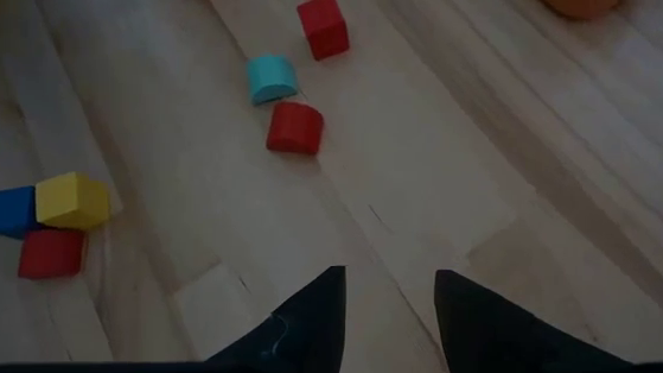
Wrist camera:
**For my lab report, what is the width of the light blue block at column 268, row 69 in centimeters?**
3.5 centimetres

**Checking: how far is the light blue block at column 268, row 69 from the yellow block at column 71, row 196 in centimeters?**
16.3 centimetres

